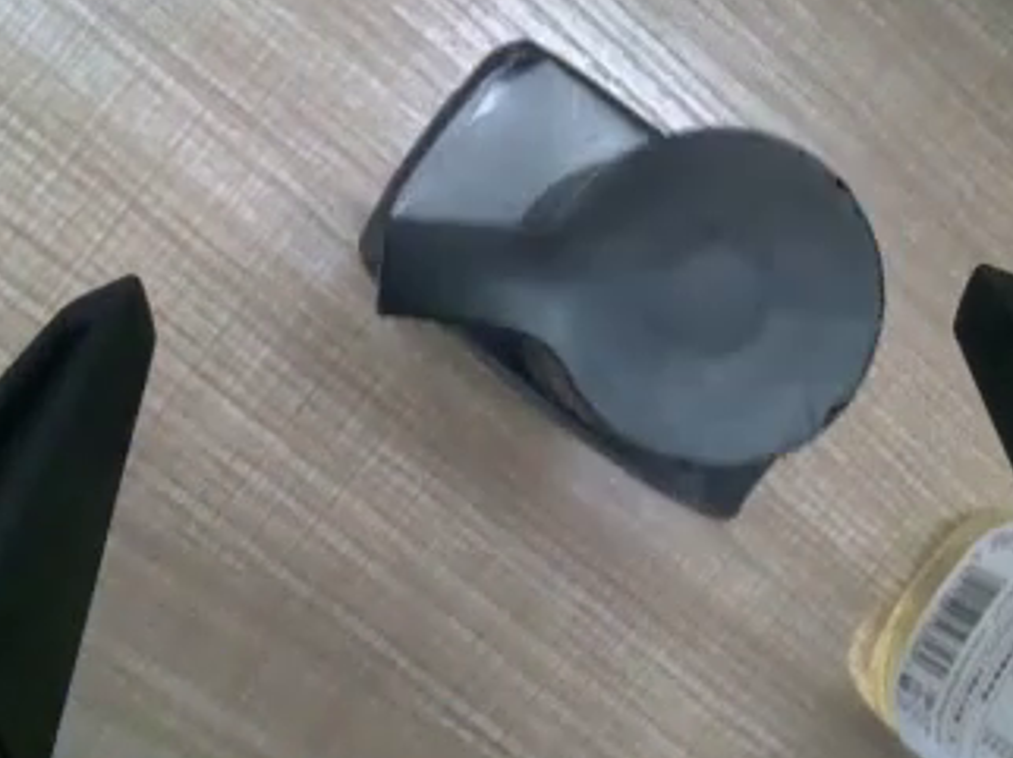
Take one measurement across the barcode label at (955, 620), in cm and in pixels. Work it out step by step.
Real size ≈ 2.4 cm
Endpoints: (924, 670), (986, 571)
Size in pixels = √((986 − 924)² + (670 − 571)²) = 117 px
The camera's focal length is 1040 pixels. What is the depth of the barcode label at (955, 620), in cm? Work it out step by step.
Depth = focal length × real size / size in pixels = 1040 × 2.4 / 117 = 21.3 cm
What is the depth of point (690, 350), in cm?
9.0
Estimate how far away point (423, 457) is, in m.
0.227
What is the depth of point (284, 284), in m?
0.221
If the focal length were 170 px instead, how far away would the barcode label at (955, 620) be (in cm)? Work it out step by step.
Depth = focal length × real size / size in pixels = 170 × 2.4 / 117 = 3.5 cm
